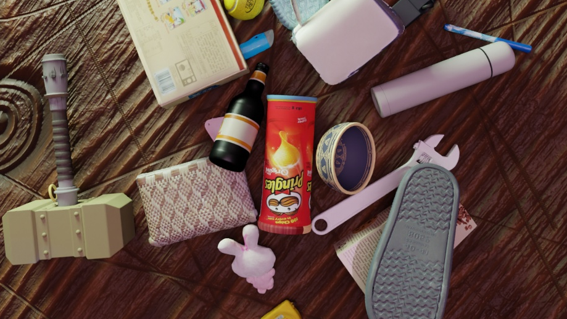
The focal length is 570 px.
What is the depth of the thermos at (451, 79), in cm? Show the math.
Edge pixels: (374, 104), (514, 51)
Real size across the view ≈ 23.8 cm
Size in the image = √((514 − 374)² + (104 − 51)²) = 150 px
Distance from the camera = focal length × real size ÷ size in the image = 570 × 23.8 ÷ 150 = 90.4 cm
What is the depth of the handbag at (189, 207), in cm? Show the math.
Edge pixels: (144, 211), (248, 185)
Real size across the view ≈ 17.7 cm
Size in the image = √((248 − 144)² + (211 − 185)²) = 107 px
Distance from the camera = focal length × real size ÷ size in the image = 570 × 17.7 ÷ 107 = 94.3 cm
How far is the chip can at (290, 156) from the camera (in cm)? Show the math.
Edge pixels: (291, 96), (283, 234)
Real size across the view ≈ 22.2 cm
Size in the image = √((291 − 283)² + (234 − 96)²) = 138 px
Distance from the camera = focal length × real size ÷ size in the image = 570 × 22.2 ÷ 138 = 91.7 cm
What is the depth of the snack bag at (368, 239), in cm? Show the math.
Edge pixels: (343, 266), (464, 206)
Real size across the view ≈ 21.5 cm
Size in the image = √((464 − 343)² + (266 − 206)²) = 135 px
Distance from the camera = focal length × real size ÷ size in the image = 570 × 21.5 ÷ 135 = 90.8 cm
